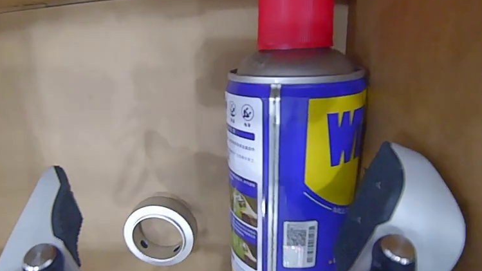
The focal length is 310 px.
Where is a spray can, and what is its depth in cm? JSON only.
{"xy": [295, 100], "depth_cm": 12.1}
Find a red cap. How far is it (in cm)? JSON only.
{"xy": [295, 8], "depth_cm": 12.5}
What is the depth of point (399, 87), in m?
0.11
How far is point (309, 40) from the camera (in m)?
0.13
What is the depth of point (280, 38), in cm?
13.2
